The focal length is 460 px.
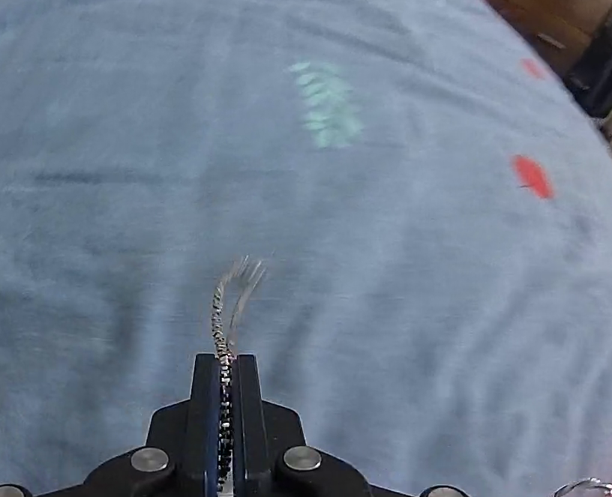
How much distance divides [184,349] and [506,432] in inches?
6.83

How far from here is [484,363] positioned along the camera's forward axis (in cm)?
23.8

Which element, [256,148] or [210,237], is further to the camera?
[256,148]

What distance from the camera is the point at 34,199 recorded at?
18.8 cm

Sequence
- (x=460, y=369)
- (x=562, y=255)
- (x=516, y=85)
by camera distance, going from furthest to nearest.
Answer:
(x=516, y=85) → (x=562, y=255) → (x=460, y=369)

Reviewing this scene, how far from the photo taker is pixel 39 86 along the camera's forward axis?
0.228 meters

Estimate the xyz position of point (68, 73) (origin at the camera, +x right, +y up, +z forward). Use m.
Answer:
(-0.142, 0.110, 0.241)

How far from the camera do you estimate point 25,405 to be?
5.57 inches

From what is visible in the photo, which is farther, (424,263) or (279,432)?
(424,263)

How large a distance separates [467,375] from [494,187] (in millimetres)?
170

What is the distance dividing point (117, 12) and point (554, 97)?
55.2cm

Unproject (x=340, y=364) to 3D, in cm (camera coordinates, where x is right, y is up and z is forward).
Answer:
(1.7, -5.2, 20.4)

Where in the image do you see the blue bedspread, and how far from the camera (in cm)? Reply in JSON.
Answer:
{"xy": [63, 112], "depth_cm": 22.3}

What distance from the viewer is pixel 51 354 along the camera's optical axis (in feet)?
0.510

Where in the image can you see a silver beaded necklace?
(232,297)

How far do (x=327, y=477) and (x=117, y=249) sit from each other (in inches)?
5.93

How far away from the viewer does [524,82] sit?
1.713 ft

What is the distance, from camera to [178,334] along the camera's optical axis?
182 mm

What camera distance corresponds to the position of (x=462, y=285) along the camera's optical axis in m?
0.265
